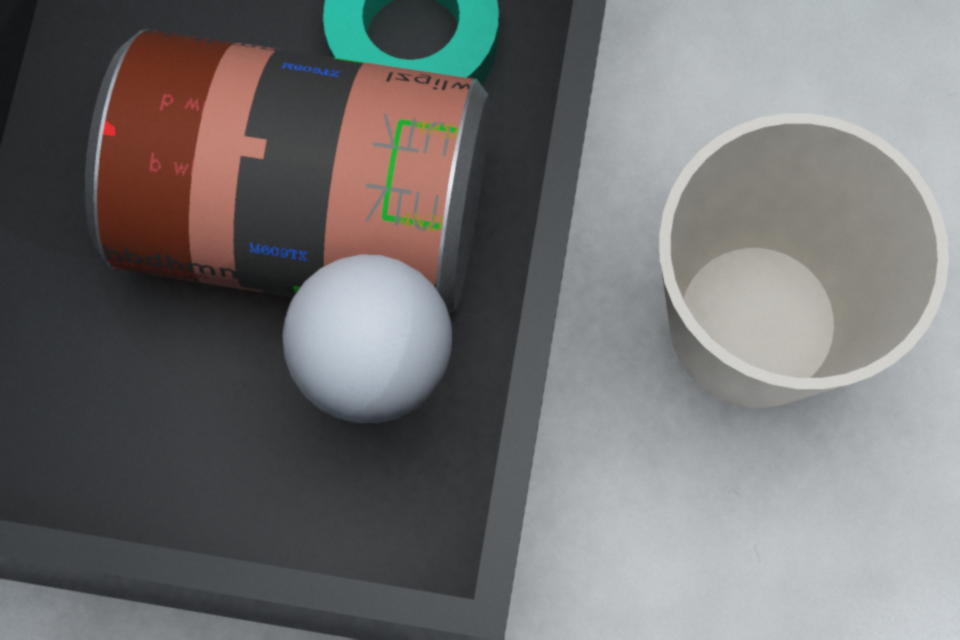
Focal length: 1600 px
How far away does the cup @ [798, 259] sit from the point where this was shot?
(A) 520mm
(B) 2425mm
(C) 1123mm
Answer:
A
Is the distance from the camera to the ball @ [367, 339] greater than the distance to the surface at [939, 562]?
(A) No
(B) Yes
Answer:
A
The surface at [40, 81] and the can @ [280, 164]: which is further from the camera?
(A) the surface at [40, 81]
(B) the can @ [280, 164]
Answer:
A
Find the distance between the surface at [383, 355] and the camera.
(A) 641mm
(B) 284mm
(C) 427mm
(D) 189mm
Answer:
C
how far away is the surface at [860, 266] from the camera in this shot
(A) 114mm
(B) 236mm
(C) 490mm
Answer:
C
